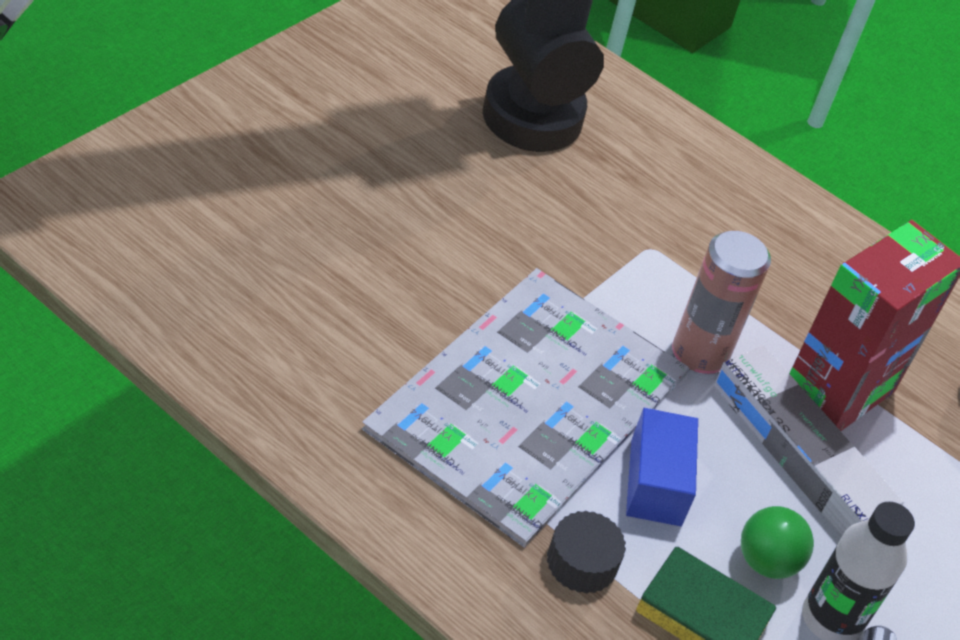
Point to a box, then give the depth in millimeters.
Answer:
(875, 322), 1185 millimeters

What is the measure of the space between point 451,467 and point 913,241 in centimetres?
42.0

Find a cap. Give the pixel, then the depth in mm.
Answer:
[586, 551], 1136 mm

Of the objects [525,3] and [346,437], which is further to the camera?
[525,3]

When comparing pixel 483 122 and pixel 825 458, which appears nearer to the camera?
pixel 825 458

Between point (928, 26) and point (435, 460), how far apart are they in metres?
2.054

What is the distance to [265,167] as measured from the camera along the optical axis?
1.408 m

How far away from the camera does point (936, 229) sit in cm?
250.3

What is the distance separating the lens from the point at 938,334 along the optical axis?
4.574 feet

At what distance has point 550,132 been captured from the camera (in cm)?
146.0

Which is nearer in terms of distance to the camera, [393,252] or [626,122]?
[393,252]

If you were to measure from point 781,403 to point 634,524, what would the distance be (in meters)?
0.173

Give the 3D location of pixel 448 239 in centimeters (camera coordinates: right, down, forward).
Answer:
(-2.9, -7.5, 138.1)

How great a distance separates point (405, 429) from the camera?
3.978 feet

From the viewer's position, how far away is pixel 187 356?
4.076 feet

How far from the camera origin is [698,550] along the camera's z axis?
1.188 m

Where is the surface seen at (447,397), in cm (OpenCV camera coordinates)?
(-2.7, 6.5, 124.1)

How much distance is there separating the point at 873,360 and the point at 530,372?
284 millimetres

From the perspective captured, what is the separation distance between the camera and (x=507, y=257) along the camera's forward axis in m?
1.377
